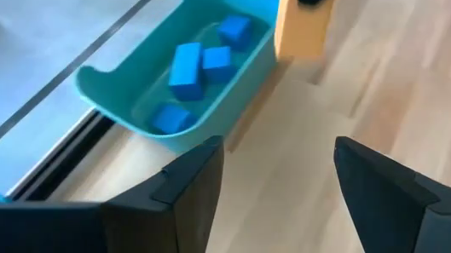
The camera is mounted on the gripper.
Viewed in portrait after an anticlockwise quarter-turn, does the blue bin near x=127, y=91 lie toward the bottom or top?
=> bottom
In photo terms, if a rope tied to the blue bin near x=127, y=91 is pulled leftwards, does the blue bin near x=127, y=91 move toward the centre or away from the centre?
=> away from the centre
